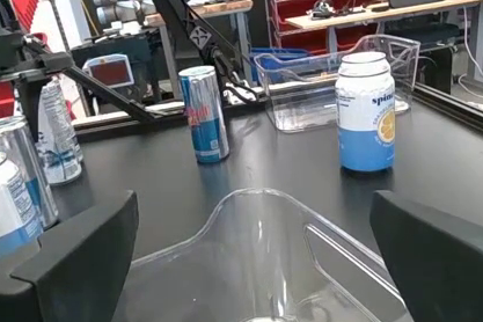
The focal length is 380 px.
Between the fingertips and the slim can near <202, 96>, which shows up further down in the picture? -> In the picture, the fingertips appear further down.
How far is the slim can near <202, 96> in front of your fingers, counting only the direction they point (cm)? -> Still 42.6 cm.
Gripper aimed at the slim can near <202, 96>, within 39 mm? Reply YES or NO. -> NO.
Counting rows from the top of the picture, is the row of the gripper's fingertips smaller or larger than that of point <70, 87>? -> The row number is larger for the gripper's fingertips.
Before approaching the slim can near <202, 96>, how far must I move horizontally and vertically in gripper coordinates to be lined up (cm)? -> Move the gripper 3.5 cm left and 7.6 cm down.
